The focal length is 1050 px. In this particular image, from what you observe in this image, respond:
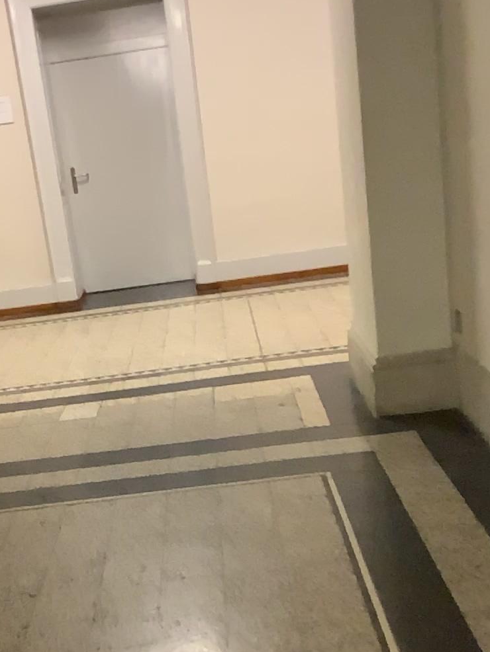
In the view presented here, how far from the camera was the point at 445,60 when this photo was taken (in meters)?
4.39

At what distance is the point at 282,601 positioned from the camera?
3.06 metres

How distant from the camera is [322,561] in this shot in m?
3.31

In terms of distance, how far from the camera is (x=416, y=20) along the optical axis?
176 inches

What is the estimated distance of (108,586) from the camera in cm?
329

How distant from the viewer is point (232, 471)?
4218mm

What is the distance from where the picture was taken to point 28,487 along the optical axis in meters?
4.32

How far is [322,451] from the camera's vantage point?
4317 mm

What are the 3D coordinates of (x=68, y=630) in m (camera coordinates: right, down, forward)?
(-0.52, 0.90, 3.01)

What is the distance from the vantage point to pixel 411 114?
4.56 m
